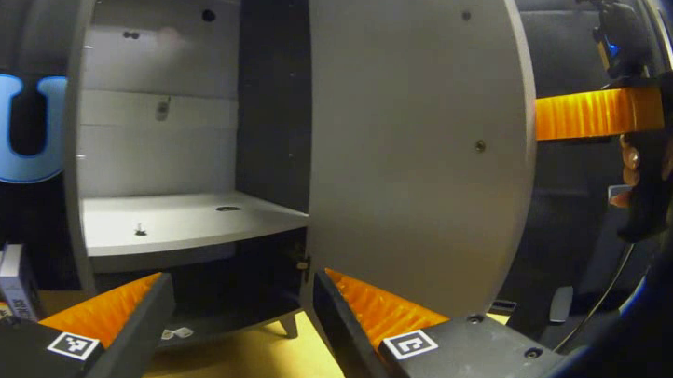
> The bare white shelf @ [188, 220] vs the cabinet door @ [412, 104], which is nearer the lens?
The cabinet door is closest.
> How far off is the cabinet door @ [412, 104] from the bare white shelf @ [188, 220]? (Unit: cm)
38cm
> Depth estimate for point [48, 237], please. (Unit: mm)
About 472mm.
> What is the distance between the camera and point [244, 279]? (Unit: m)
0.61m from the camera.
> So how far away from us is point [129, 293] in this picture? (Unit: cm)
Roughly 10cm.
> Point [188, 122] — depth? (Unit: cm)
It's about 58cm away.
